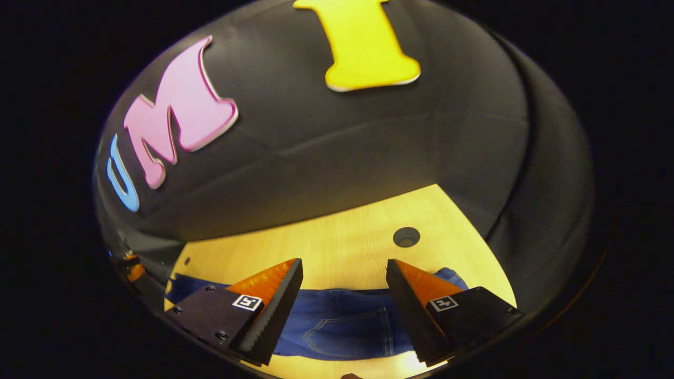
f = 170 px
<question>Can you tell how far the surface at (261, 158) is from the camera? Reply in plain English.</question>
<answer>From the viewpoint of this photo, the surface at (261, 158) is 11.2 inches away.</answer>
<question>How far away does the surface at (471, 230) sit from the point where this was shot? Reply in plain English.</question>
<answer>The surface at (471, 230) sits 9.8 inches from the camera.</answer>
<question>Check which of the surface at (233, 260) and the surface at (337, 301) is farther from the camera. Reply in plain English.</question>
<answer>Comparing the surface at (233, 260) with the surface at (337, 301), the object at greater depth is the surface at (233, 260).</answer>
